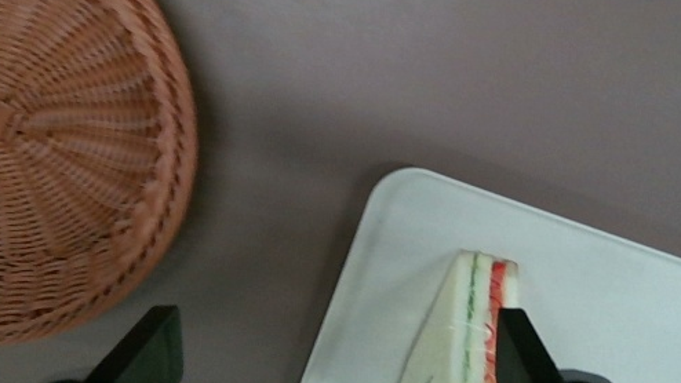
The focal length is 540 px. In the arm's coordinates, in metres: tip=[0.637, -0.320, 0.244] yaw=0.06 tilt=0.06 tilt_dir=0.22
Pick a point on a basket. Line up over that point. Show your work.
Basket: pixel (68, 109)
Spot straight below the gripper: (345, 164)
Error right in the picture ≈ -0.188 m
Error up in the picture ≈ 0.046 m
Picture right, in the arm's axes = (cos(yaw), sin(yaw)) = (cos(0.06), sin(0.06)) = (0.998, 0.060)
Picture up, in the arm's axes = (-sin(yaw), cos(yaw)) = (-0.060, 0.998)
Move = error right × picture right + error up × picture up = -0.188 × (0.998, 0.060) + 0.046 × (-0.060, 0.998) = (-0.190, 0.035) m
New position = tip + move = (0.637, -0.320) + (-0.190, 0.035) = (0.447, -0.285) m
Distance to move = √((-0.190)² + 0.035²) = 0.193 m
Already lined up (within 0.02 m)? 0.193 ≥ 0.02, so no
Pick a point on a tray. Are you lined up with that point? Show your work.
Tray: pixel (659, 323)
Spot straight below the gripper: (345, 164)
Error right in the picture ≈ 0.256 m
Error up in the picture ≈ -0.141 m
Picture right, in the arm's axes = (cos(yaw), sin(yaw)) = (cos(0.06), sin(0.06)) = (0.998, 0.060)
Picture up, in the arm's axes = (-sin(yaw), cos(yaw)) = (-0.060, 0.998)
Move = error right × picture right + error up × picture up = 0.256 × (0.998, 0.060) + (-0.141) × (-0.060, 0.998) = (0.264, -0.125) m
New position = tip + move = (0.637, -0.320) + (0.264, -0.125) = (0.901, -0.445) m
Distance to move = √(0.264² + (-0.125)²) = 0.292 m
Lined up (within 0.02 m)? 0.292 ≥ 0.02, so no
